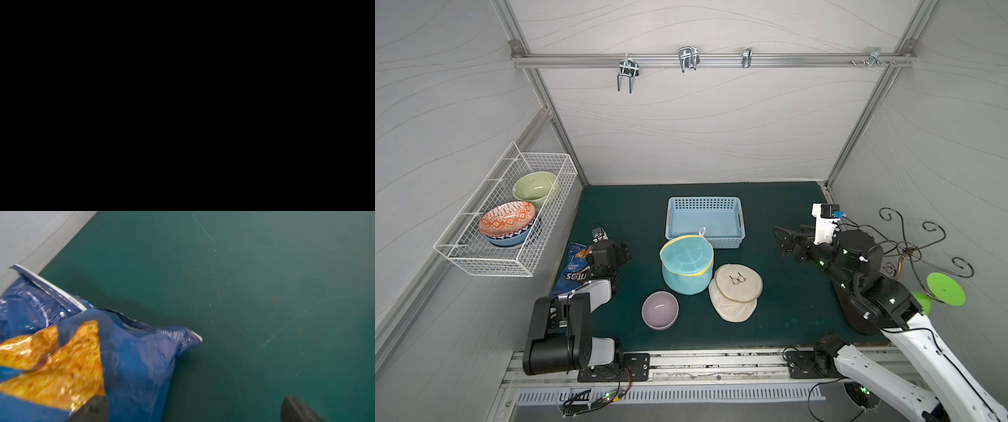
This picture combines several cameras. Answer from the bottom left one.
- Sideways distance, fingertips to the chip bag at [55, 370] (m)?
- left 0.077 m
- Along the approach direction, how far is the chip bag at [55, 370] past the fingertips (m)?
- 0.017 m
